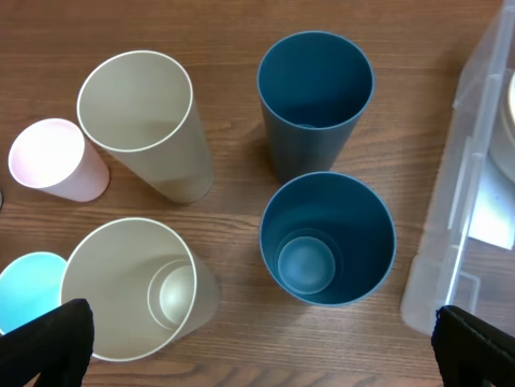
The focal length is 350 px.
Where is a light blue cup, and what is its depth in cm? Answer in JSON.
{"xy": [25, 295], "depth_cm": 33.6}
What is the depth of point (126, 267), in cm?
30.7
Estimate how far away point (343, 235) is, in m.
0.340
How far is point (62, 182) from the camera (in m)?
0.339
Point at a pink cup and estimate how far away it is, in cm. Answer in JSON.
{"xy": [56, 165], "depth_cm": 36.6}
